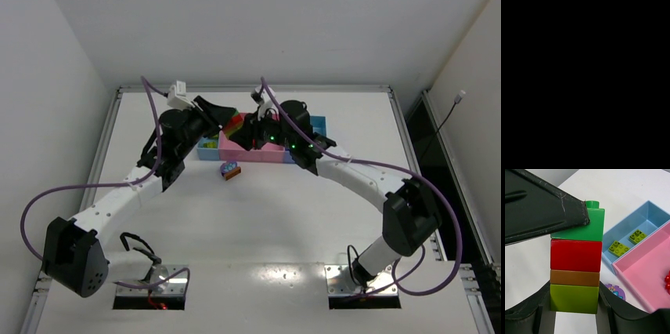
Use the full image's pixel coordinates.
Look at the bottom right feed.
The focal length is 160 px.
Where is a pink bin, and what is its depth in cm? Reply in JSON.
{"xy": [647, 263], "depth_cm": 37.8}
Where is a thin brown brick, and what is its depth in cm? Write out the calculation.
Position in the image: (574, 277)
Endpoints: (550, 276), (599, 279)
Apparent size = √((599 - 550)² + (279 - 276)²) = 49 px
Actual size ≈ 3.2 cm
Depth = focal length × actual size / apparent size = 160 × 3.2 / 49 = 10.4 cm
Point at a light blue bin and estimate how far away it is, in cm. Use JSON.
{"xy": [647, 211], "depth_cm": 39.6}
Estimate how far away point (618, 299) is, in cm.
9.4
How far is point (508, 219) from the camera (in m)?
0.089
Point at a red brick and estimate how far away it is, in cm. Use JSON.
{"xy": [575, 255], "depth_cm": 10.2}
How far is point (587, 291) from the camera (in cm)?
10.7
